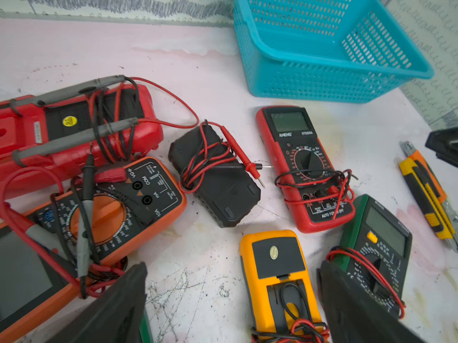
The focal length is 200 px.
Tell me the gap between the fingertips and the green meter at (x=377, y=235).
264 mm
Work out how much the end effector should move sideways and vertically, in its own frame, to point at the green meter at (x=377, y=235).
196 mm to the right; 113 mm down
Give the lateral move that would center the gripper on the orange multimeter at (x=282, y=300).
49 mm to the right
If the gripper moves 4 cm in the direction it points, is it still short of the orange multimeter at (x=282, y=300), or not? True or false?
true
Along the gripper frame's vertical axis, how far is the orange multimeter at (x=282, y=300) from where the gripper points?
113 mm down
